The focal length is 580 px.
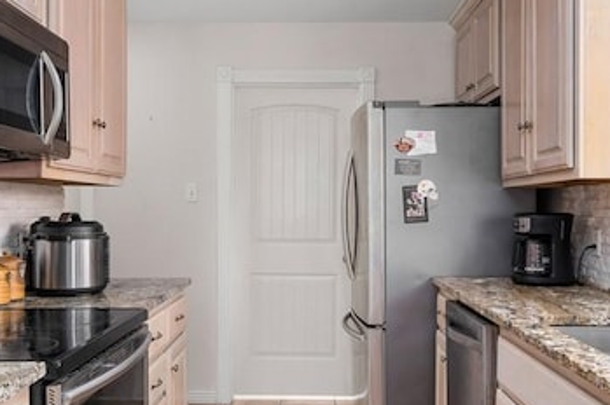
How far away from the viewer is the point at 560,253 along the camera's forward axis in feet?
7.63

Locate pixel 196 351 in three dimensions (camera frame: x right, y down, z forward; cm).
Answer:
(-66, 92, 354)

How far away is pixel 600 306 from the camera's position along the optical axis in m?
1.89

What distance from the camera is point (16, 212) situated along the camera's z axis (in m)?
2.40

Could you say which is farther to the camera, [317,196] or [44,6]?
[317,196]

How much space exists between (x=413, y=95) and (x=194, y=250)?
164 centimetres

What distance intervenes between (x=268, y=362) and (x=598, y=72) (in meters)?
2.54

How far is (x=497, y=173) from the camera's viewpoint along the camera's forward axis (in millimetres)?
2650

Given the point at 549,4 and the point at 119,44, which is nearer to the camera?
the point at 549,4

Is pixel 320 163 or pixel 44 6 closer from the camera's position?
pixel 44 6

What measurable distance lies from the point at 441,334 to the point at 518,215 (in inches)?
24.3

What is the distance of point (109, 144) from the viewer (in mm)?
2459

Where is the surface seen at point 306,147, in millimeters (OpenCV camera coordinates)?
(13, -341, 3609)

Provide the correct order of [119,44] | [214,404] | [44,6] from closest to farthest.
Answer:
[44,6], [119,44], [214,404]

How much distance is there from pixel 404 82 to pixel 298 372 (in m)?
1.92

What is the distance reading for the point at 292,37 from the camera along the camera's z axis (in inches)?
140

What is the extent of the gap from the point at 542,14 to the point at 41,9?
5.75 feet

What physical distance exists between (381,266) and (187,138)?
1559 millimetres

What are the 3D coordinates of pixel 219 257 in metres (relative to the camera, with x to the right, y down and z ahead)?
(-0.52, 0.34, 3.52)

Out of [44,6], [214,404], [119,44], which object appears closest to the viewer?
[44,6]

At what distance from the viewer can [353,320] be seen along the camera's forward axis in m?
2.93

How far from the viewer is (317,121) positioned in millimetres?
3611

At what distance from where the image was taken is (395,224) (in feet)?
8.64
